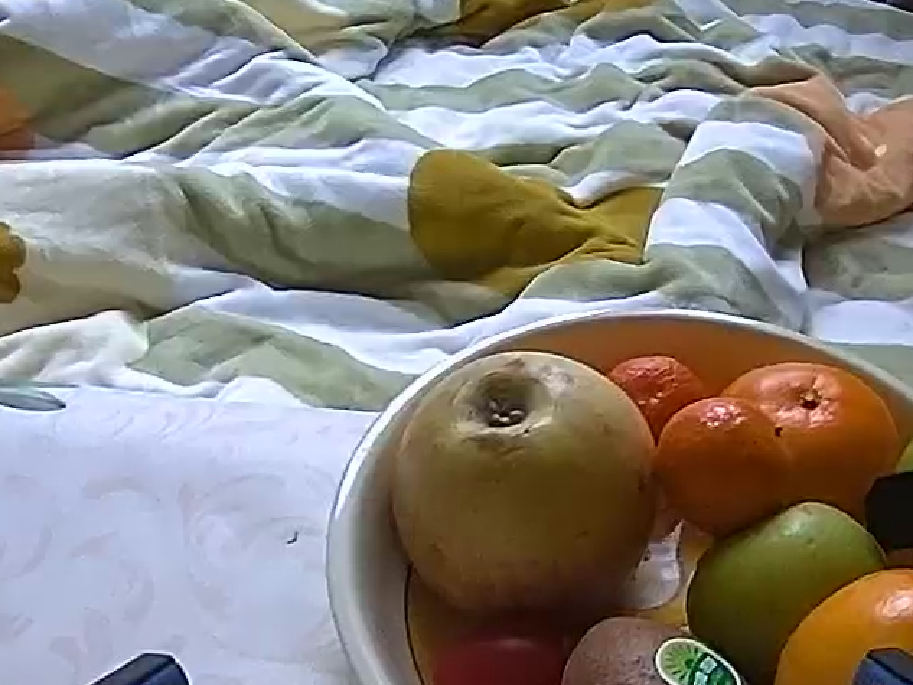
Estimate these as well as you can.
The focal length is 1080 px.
width of the large yellow-brown apple at pixel (521, 478)? 65 millimeters
What depth would a depth sensor at the camera report for the small red fruit at pixel (498, 678)? 250 millimeters
Report the depth value at the white bowl. 344 millimeters
distance from the white bowl at pixel (721, 346) to the large yellow-brown apple at pixel (521, 478)? 115 millimeters
